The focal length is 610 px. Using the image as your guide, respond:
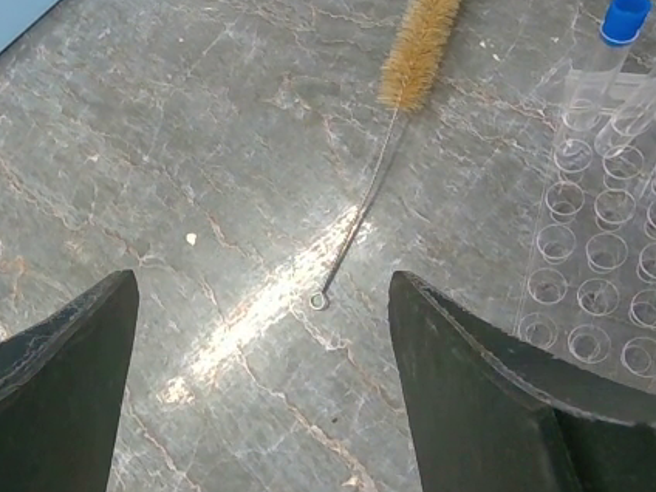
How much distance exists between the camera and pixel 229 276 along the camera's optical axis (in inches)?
13.33

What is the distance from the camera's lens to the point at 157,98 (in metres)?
0.380

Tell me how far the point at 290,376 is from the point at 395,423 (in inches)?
2.26

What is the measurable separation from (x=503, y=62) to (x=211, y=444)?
251 millimetres

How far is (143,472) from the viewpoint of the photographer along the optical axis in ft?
1.085

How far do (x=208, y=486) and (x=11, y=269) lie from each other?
0.199 meters

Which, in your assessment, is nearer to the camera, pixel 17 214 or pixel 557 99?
pixel 557 99

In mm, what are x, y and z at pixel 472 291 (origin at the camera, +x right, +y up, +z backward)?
(68, -21, -297)

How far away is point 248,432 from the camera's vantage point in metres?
0.317

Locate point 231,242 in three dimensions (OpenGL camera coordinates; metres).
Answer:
(-0.055, 0.002, -0.342)

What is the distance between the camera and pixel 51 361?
0.090 m

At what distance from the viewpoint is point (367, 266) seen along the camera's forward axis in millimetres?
315

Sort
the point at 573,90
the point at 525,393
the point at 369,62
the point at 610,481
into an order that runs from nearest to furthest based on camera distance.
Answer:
the point at 610,481 < the point at 525,393 < the point at 573,90 < the point at 369,62

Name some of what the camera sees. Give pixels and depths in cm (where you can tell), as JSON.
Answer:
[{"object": "clear tube rack", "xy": [644, 282]}, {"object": "amber bristle stick", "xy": [426, 28], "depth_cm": 31.2}]

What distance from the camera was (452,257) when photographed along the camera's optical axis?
0.303 m

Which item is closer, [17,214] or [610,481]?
[610,481]

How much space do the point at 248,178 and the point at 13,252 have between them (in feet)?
0.587

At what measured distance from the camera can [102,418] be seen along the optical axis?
11.8 cm
